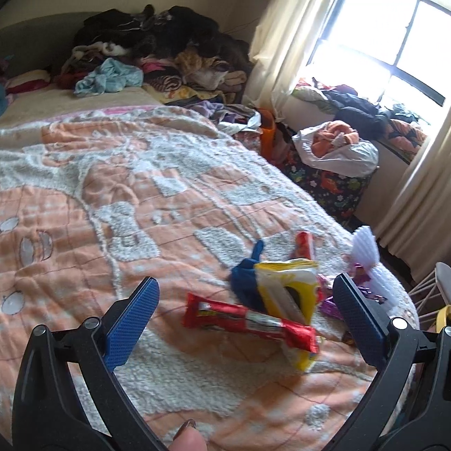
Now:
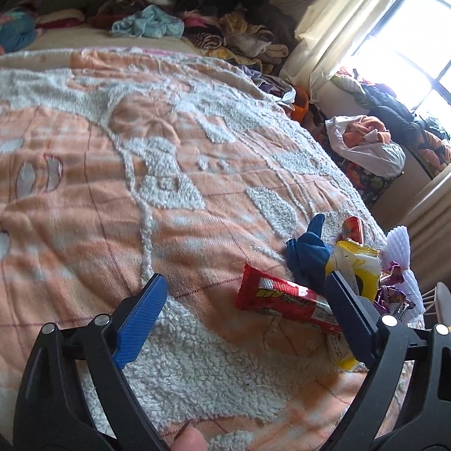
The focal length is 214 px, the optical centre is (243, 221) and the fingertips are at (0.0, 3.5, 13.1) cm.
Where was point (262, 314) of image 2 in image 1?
[210, 330]
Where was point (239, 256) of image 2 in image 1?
[186, 288]
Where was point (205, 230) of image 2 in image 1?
[159, 272]
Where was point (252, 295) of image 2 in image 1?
[196, 316]
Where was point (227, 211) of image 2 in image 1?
[178, 254]
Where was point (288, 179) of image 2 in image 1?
[235, 213]
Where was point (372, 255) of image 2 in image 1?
[305, 267]
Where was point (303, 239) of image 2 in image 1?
[242, 265]
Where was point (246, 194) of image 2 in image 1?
[195, 236]
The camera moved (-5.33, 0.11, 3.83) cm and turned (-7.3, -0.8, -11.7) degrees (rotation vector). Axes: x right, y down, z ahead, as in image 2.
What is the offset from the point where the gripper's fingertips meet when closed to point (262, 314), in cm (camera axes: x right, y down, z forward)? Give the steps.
Same point in image 1: (210, 330)
Lens distortion: too large to triangulate
Estimated depth ~ 13.6 cm
Right of the camera ~ 1.4 cm
Down from the camera ~ 6.4 cm
From the fingertips = (right, down, depth) - fingertips = (1.4, 6.4, 13.6) - (0.0, 3.5, 13.1) = (1.4, 2.9, 0.5) cm
Would closing now pinch that exact spot? no
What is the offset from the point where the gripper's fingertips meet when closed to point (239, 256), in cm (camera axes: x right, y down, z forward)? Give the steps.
Same point in image 1: (186, 288)
Lens distortion: small
With the camera's turn undone = (186, 288) rotated by (7.3, 0.8, 11.7) degrees = (181, 247)
Disparity in x = 181 - 239 = -58 px
Pixels from centre = 181 - 243 = -62 px
Depth = (focal length * move right - pixels from centre * move ahead) / disparity = (214 * (-5.33) - (-62) * 3.83) / (-58) = (-1140.62 - (-237.46)) / (-58) = -903.16 / (-58) = 15.6 cm
Right of the camera = (x - centre x) * depth / focal length = (239 - 243) * 15.6 / 214 = -0.3 cm
Down from the camera = (y - centre y) * depth / focal length = (256 - 221) * 15.6 / 214 = 2.6 cm
From the fingertips = (right, down, depth) - fingertips = (-0.3, 2.6, 15.6) - (0.0, 3.5, 13.1) = (-0.3, -0.9, 2.5) cm
Would closing now pinch that exact spot? no
